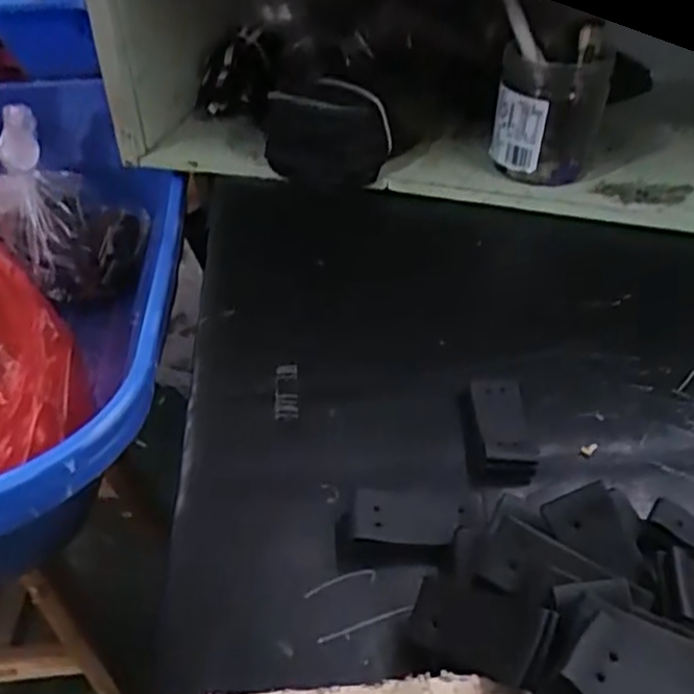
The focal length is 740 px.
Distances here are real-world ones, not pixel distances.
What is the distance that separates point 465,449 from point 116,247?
509mm

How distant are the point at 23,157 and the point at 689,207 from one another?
58.0cm

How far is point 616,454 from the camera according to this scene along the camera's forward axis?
1.252 feet

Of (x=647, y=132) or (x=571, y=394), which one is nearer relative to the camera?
(x=571, y=394)

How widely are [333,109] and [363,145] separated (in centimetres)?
4.4

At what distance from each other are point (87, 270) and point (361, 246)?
0.943 feet

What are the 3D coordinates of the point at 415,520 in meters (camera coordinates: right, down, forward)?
(0.031, 0.079, 0.339)

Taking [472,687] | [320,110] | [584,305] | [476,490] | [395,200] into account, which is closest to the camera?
[472,687]

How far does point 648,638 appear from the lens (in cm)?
24.6

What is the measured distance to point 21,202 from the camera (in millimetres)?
705

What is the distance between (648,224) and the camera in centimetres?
57.7

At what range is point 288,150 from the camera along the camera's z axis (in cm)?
59.0

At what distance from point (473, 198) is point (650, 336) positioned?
0.625 feet

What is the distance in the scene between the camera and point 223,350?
446 mm

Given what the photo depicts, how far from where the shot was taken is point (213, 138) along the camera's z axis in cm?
66.4

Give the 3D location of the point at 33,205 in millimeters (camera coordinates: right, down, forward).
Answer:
(-297, -134, 705)

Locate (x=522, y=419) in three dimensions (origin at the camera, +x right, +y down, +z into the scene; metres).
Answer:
(0.093, 0.038, 0.393)

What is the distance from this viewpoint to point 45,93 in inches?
34.21

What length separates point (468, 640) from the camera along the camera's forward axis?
0.272m

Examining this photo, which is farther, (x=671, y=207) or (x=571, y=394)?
(x=671, y=207)

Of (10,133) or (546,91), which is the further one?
(10,133)

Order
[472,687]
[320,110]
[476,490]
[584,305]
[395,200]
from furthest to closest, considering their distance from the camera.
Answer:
1. [395,200]
2. [320,110]
3. [584,305]
4. [476,490]
5. [472,687]

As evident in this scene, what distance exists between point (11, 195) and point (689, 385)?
0.609m
